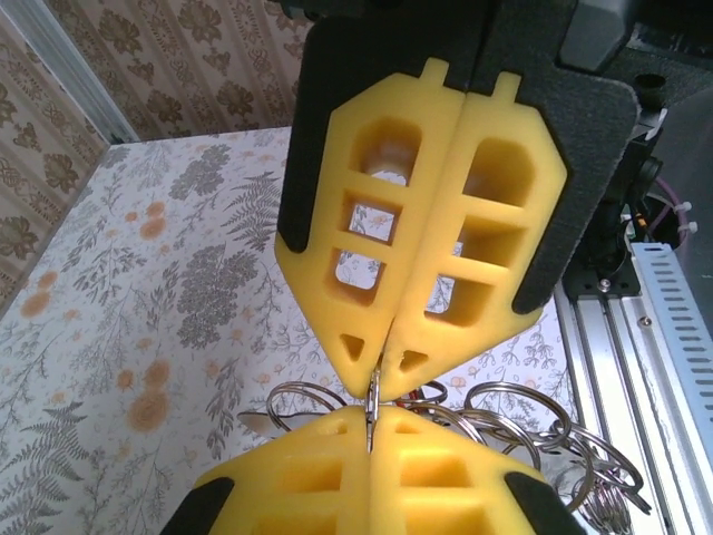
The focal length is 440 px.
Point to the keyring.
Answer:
(507, 410)

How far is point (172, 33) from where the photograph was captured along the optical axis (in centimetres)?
68.4

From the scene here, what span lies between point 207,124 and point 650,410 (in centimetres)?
80.8

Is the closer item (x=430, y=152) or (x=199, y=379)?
(x=430, y=152)

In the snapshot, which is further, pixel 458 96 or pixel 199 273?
pixel 199 273

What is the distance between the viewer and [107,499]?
0.416 m

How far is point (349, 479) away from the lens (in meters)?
0.064

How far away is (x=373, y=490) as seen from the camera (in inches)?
2.40

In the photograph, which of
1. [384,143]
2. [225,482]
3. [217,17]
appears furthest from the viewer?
[217,17]

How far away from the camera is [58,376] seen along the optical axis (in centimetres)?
51.2

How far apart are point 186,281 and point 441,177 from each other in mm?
545

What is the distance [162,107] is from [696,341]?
34.38 inches

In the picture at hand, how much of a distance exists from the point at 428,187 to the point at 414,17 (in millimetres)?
27

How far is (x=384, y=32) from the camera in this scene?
0.071 metres

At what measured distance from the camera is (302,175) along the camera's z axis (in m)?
0.080

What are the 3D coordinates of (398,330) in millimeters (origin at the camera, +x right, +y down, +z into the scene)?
(8, 12, 87)

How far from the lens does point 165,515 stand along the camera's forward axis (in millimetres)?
398

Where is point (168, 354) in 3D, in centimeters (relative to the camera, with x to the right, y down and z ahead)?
(-22.2, 10.1, 50.2)
